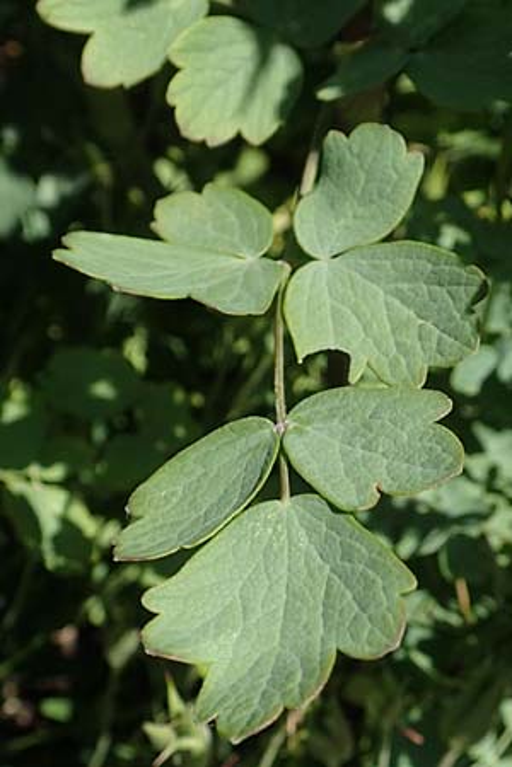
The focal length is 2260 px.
What's the grasp width for the green leaflet at [277, 609], in inches? Digits only.
=> 1.1
open gripper how much for the green plant leaf cluster at [318, 432], in inches? Digits only.
=> 2.0
The green leaflet at [277, 609] to the thin green stem at [280, 389], how far, in inches? Digits only.
=> 1.2
